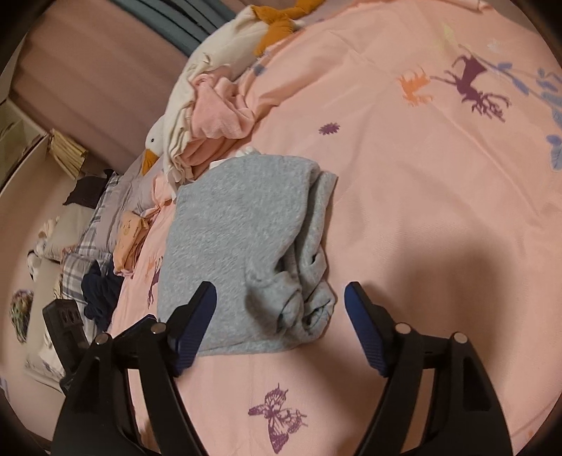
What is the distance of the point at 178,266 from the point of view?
0.24 meters

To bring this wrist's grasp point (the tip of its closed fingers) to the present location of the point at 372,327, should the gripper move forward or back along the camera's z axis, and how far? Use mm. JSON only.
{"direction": "back", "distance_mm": 52}

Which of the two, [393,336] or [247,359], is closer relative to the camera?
[393,336]

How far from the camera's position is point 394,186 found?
146mm

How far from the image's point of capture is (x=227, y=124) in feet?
1.05

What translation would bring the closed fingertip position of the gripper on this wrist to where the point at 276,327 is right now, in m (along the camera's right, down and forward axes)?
(-0.005, 0.027, 0.004)

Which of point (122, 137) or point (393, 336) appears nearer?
point (393, 336)

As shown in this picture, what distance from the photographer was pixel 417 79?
16.8 centimetres

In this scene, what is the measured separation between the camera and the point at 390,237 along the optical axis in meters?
0.13

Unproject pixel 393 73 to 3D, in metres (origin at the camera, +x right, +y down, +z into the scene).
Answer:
(0.144, -0.203, 0.196)

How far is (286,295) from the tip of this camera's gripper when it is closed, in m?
0.01

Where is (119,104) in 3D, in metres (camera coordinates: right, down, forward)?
(-1.029, -0.797, 0.895)

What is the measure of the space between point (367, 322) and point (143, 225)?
2.080 feet

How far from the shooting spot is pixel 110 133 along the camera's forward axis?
1.03 m

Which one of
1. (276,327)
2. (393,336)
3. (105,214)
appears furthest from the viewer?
(105,214)

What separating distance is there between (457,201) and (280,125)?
0.28 metres

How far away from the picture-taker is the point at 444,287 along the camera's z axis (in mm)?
95

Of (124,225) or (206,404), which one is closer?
(206,404)

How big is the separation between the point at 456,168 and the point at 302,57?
0.34 metres

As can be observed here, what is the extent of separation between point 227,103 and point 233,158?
0.575 ft

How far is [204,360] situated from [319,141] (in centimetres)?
27.6

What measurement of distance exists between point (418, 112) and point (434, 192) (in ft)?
0.32

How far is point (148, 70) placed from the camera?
0.79 m

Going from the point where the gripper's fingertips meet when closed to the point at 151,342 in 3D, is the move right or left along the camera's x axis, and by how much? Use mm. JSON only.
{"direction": "left", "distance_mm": 50}

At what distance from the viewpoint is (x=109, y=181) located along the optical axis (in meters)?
1.06

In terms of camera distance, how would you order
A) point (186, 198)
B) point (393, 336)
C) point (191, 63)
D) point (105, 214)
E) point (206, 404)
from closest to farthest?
1. point (393, 336)
2. point (206, 404)
3. point (186, 198)
4. point (191, 63)
5. point (105, 214)

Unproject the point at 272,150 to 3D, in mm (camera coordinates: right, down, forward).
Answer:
(-14, -112, 289)
